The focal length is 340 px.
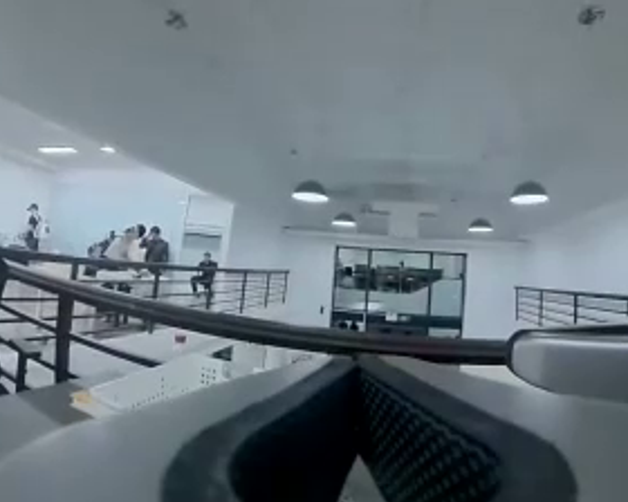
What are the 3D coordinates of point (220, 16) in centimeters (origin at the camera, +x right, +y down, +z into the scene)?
(-94.9, -220.8, 272.3)

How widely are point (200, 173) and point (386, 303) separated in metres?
5.030

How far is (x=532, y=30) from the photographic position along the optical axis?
2213mm

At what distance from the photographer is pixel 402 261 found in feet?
24.678

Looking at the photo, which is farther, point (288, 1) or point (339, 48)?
point (339, 48)

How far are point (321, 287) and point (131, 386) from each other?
293.76 inches

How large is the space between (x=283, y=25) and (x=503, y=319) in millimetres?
6784

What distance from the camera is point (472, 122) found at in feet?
12.476

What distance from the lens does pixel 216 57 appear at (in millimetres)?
3348

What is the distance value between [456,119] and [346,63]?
64.72 inches

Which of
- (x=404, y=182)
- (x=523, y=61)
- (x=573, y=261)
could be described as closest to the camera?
(x=523, y=61)

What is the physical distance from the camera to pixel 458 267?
7005 mm

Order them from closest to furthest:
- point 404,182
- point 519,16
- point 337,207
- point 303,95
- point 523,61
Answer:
point 519,16 → point 523,61 → point 303,95 → point 404,182 → point 337,207

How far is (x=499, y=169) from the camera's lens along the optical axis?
4.817 metres

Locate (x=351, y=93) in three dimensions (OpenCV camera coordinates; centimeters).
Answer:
(43.1, -189.8, 375.2)

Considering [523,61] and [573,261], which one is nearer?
[523,61]

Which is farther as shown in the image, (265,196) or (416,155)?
(265,196)

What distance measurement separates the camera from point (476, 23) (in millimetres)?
2327

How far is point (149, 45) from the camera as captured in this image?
287.2 cm

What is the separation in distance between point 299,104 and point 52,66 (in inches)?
111.69

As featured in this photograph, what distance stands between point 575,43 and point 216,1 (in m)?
3.374

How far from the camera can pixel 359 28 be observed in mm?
2682

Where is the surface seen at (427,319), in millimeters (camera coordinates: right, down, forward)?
(2477, 1570, 7331)
